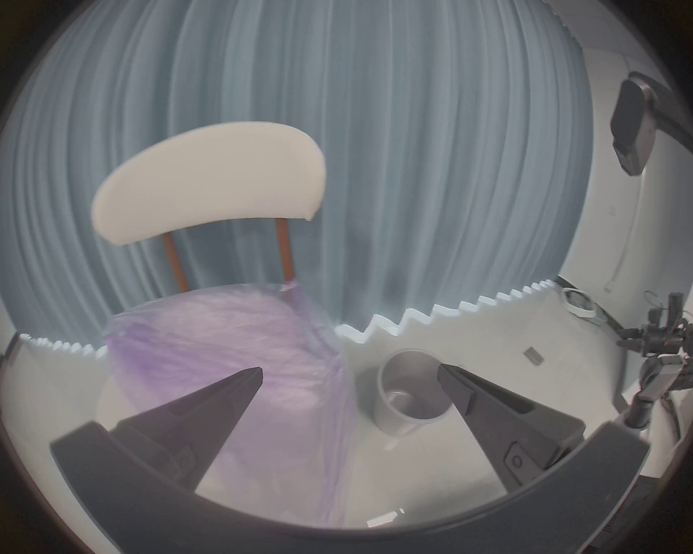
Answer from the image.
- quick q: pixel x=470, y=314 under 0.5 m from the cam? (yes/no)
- no
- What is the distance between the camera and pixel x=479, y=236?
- about 0.78 m
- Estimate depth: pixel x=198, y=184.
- about 0.27 m
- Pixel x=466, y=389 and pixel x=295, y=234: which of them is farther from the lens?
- pixel x=295, y=234
